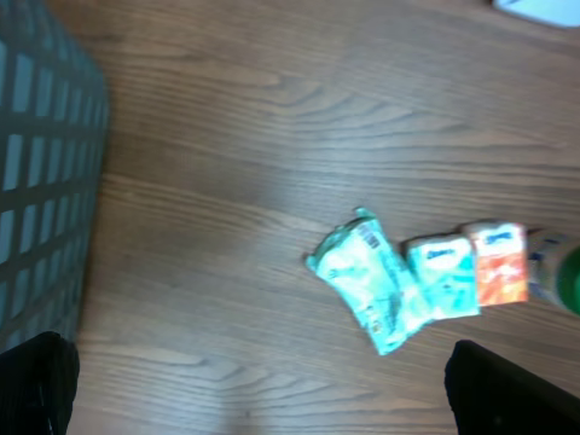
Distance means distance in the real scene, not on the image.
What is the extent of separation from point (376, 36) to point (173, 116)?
200mm

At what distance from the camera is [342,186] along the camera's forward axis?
38.1 centimetres

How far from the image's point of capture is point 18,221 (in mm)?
180

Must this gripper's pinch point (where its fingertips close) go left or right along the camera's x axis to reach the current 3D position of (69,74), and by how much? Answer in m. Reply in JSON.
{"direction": "left", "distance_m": 0.129}

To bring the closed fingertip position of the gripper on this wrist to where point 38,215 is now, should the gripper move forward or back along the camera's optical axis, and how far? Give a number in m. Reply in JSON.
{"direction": "forward", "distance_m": 0.111}

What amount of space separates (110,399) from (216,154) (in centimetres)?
27.2

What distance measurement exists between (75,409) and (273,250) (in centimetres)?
26.3

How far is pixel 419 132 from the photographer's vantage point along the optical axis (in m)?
0.38

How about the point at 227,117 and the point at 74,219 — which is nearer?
the point at 74,219

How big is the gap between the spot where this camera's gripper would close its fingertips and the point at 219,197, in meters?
0.29

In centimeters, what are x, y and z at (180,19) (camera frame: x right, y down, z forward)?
(-9.8, -17.8, 34.5)

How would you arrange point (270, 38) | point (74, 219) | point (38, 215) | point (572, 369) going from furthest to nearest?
point (572, 369) > point (270, 38) > point (74, 219) > point (38, 215)

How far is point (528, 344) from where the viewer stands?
1.391ft

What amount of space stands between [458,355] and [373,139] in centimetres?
30.4

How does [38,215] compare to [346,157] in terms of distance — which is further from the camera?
[346,157]

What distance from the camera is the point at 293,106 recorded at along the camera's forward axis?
0.37 m

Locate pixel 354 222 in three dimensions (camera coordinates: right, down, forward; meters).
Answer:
(0.061, 0.005, 0.380)

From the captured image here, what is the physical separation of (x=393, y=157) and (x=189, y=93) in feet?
0.66

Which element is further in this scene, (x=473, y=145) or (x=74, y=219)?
(x=473, y=145)

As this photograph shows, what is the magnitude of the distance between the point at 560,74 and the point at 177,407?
497 mm

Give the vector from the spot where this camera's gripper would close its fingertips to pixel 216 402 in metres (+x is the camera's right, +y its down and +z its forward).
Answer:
(-0.067, 0.157, 0.304)

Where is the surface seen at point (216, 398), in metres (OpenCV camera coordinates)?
(-0.076, 0.186, 0.398)

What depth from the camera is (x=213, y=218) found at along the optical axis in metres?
0.37

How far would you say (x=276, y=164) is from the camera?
14.62 inches

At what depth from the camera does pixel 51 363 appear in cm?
8.3

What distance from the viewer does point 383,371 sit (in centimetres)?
41.2

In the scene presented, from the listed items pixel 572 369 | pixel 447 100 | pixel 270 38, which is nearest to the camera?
pixel 270 38
